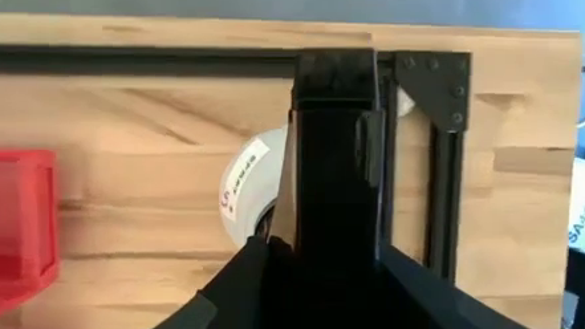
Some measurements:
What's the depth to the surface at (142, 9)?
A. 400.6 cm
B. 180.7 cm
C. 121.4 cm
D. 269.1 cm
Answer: C
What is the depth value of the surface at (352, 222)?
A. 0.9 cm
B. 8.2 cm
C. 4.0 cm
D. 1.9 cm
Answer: B
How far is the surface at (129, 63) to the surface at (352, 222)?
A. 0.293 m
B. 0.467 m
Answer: A
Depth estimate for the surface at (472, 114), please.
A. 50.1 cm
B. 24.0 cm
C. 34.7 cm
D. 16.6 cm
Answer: C
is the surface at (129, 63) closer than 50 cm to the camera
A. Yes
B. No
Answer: A
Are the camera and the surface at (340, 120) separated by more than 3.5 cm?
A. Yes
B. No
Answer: A
